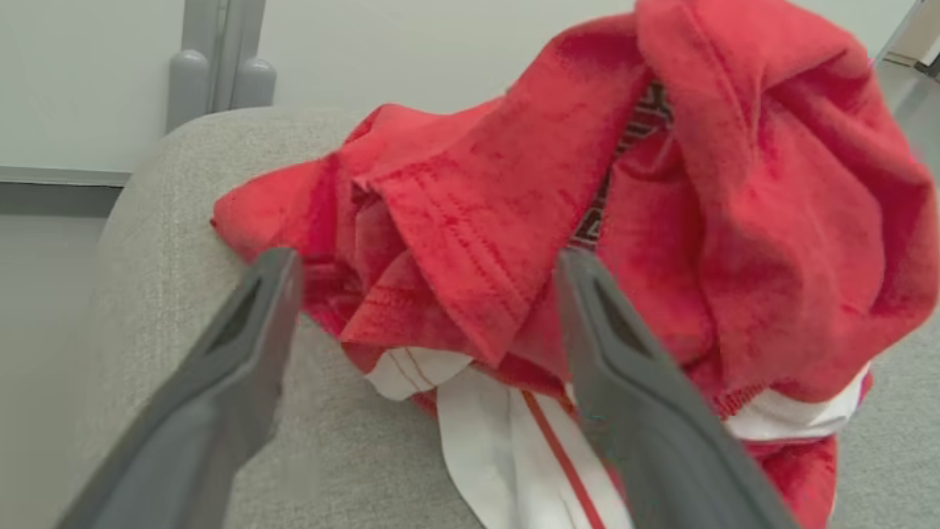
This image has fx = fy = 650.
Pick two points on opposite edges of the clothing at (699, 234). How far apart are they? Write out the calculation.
Real span ≈ 18.6 cm
Edge pixels: (365, 120), (928, 312)
Span in the image = √((928 − 365)² + (312 − 120)²) = 595 px
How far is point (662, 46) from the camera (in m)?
0.135
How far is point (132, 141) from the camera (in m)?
0.710
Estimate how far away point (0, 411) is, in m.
0.544
